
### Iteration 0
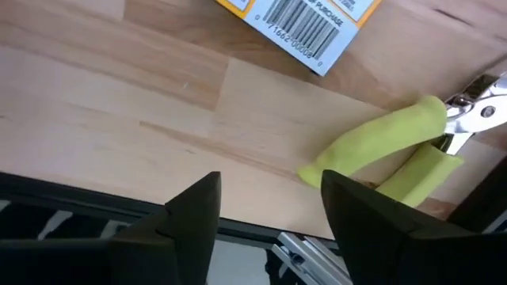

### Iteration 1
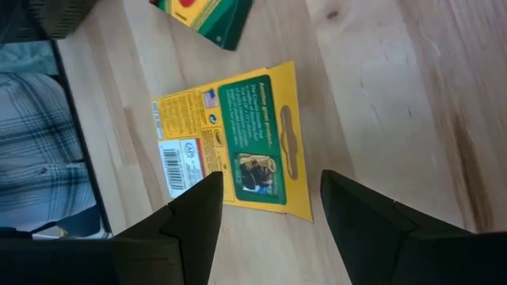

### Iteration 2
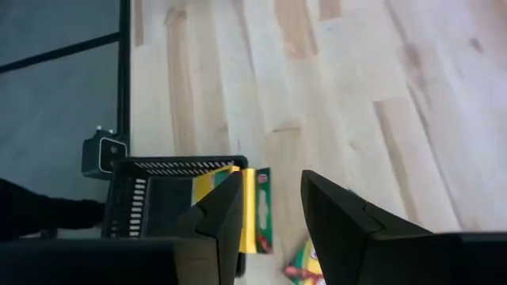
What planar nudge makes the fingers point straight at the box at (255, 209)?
0.009 meters left, then 0.077 meters down
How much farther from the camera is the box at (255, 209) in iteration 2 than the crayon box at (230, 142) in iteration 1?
0.084 meters
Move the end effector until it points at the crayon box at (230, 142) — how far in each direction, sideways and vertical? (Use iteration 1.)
0.023 meters left, then 0.006 meters up
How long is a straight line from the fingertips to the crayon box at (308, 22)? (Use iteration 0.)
Roughly 0.067 meters
